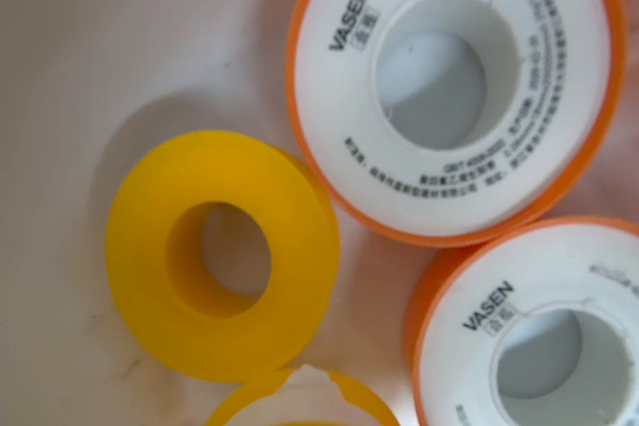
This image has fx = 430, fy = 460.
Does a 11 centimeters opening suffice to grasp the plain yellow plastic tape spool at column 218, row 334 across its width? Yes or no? yes
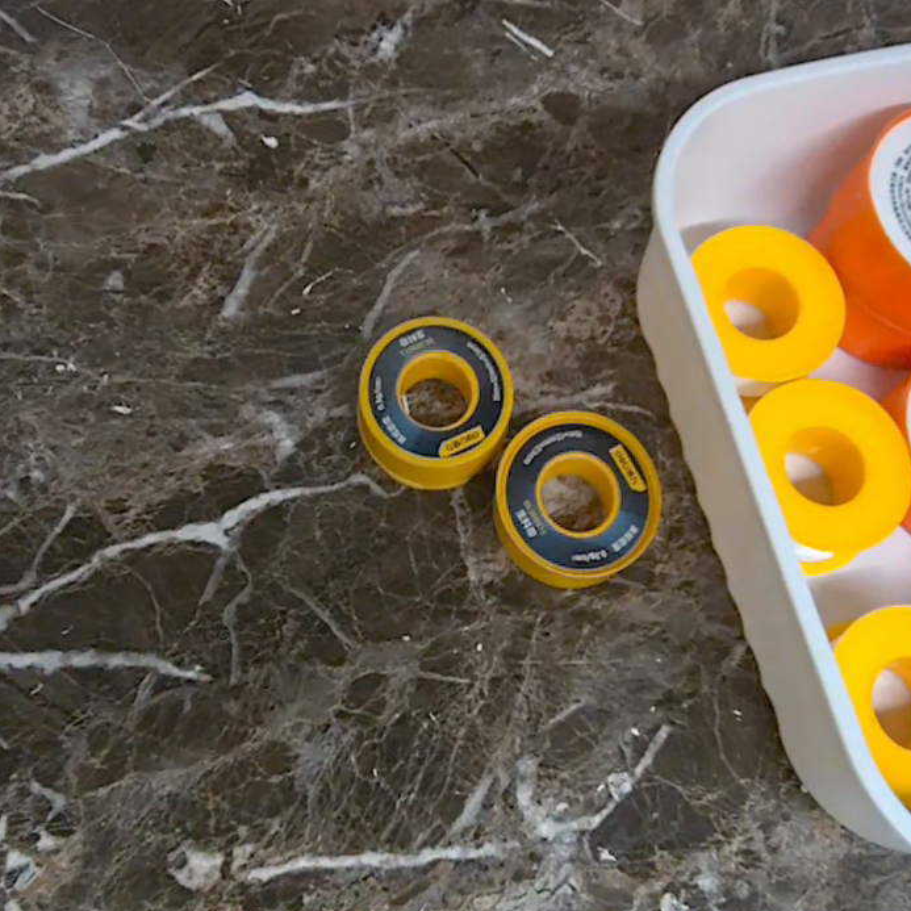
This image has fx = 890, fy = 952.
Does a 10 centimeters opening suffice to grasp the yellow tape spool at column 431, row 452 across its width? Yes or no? yes
